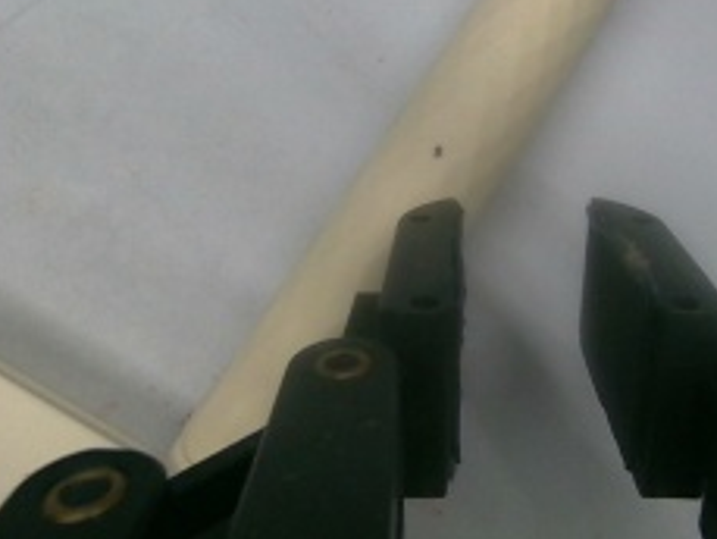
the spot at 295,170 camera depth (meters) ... 0.131
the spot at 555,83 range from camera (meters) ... 0.120
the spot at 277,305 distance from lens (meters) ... 0.118
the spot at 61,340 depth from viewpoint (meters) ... 0.121
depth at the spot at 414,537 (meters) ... 0.109
